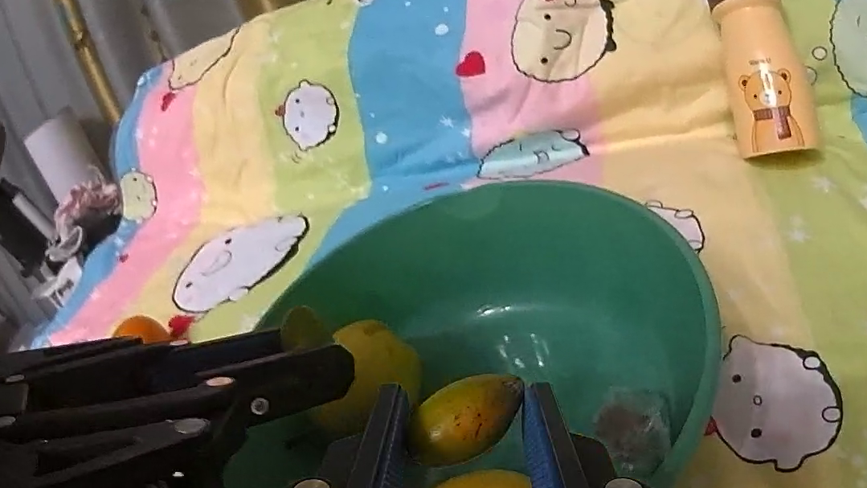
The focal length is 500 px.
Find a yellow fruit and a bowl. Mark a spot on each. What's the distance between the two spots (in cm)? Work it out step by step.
Yellow fruit: pixel (469, 415), depth ≈ 11.2 cm
Bowl: pixel (572, 288), depth ≈ 25.5 cm
Gap in the image plane ≈ 6.0 cm
Depth gap = 25.5 - 11.2 = 14.3 cm
Distance = sqrt(gap in the image plane^2 + depth gap^2) = sqrt(6.0^2 + 14.3^2) = 15.5 cm
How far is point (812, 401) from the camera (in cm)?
17.8
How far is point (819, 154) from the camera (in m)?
0.312
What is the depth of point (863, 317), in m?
0.199
